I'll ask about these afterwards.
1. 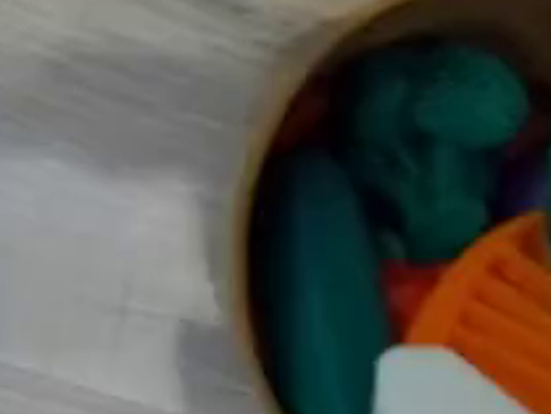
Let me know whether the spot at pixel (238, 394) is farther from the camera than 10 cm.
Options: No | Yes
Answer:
Yes
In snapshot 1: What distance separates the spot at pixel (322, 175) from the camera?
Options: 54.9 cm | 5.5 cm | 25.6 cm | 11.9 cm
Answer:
25.6 cm
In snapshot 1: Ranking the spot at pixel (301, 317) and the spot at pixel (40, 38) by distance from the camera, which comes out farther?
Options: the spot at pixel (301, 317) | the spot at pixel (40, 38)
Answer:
the spot at pixel (40, 38)
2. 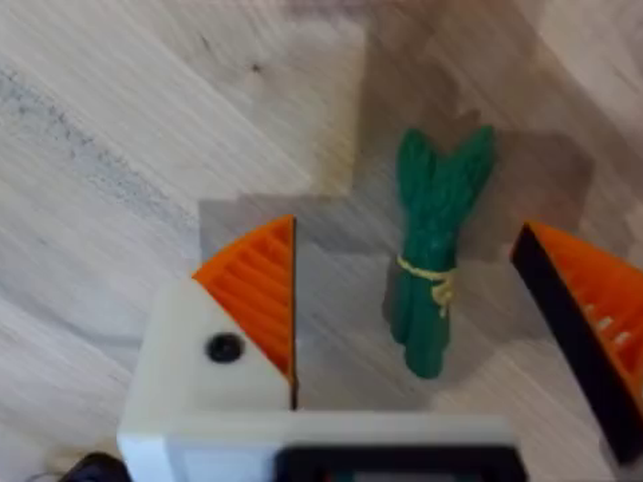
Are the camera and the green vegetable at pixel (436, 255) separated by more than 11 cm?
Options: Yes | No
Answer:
Yes
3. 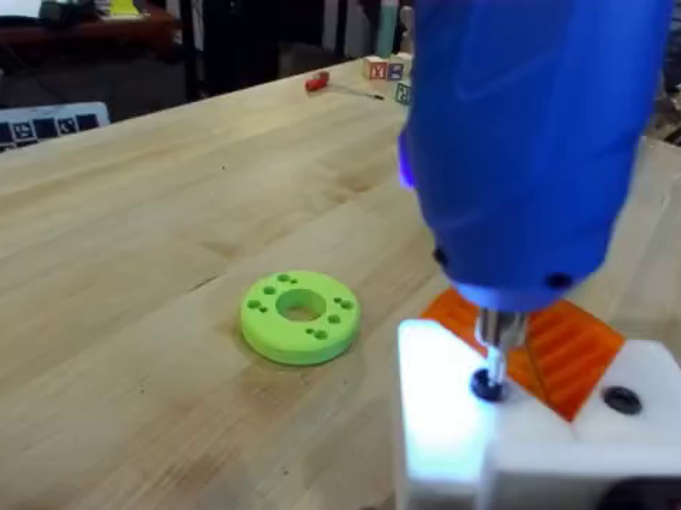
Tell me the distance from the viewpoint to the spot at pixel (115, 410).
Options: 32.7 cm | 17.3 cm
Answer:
32.7 cm
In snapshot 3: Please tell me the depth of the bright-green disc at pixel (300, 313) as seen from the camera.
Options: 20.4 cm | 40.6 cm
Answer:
40.6 cm
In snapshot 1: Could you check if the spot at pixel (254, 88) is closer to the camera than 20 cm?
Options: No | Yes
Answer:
No
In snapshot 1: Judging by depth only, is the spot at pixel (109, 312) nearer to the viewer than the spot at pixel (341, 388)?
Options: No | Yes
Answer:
No
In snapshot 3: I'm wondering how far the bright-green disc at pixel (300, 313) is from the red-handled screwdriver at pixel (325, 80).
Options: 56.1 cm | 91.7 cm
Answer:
56.1 cm
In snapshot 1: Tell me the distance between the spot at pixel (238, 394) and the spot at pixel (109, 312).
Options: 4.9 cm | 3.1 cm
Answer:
4.9 cm
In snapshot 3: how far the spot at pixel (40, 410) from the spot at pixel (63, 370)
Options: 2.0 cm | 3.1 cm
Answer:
3.1 cm
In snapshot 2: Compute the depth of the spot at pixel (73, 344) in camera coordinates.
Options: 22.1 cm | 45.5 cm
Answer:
22.1 cm
